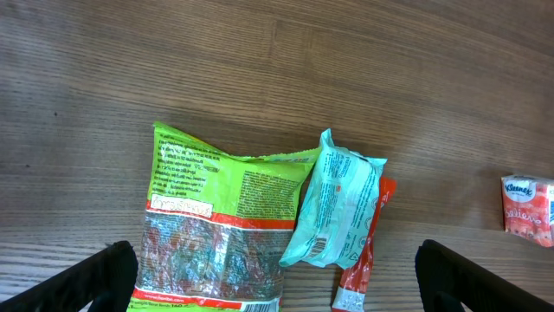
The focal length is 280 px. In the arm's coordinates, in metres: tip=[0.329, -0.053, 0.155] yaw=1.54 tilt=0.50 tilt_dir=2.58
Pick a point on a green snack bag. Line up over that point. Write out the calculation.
Green snack bag: at (222, 202)
Going straight down, the gripper lands at: (231, 192)
Gap right in the picture ≈ -0.008 m
Gap up in the picture ≈ -0.008 m
Picture right, in the arm's axes = (cos(yaw), sin(yaw)) = (cos(1.54), sin(1.54)) = (0.031, 1.000)
Picture up, in the arm's axes = (-sin(yaw), cos(yaw)) = (-1.000, 0.031)
Move = gap right * picture right + gap up * picture up = -0.008 * (0.031, 1.000) + (-0.008) * (-1.000, 0.031) = (0.008, -0.008) m
New position = tip + move = (0.329, -0.053) + (0.008, -0.008) = (0.337, -0.061) m
Distance to move = sqrt(0.008^2 + (-0.008)^2) = 0.011 m
Lined up before moving (within 0.02 m)? 0.011 < 0.02, so yes
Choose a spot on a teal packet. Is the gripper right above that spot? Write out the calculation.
Teal packet: at (327, 242)
Going straight down, the gripper lands at: (231, 192)
Gap right in the picture ≈ 0.083 m
Gap up in the picture ≈ -0.046 m
Picture right, in the arm's axes = (cos(yaw), sin(yaw)) = (cos(1.54), sin(1.54)) = (0.031, 1.000)
Picture up, in the arm's axes = (-sin(yaw), cos(yaw)) = (-1.000, 0.031)
Move = gap right * picture right + gap up * picture up = 0.083 * (0.031, 1.000) + (-0.046) * (-1.000, 0.031) = (0.049, 0.082) m
New position = tip + move = (0.329, -0.053) + (0.049, 0.082) = (0.378, 0.029) m
Distance to move = sqrt(0.049^2 + 0.082^2) = 0.096 m
Lined up (within 0.02 m)? 0.096 >= 0.02, so no
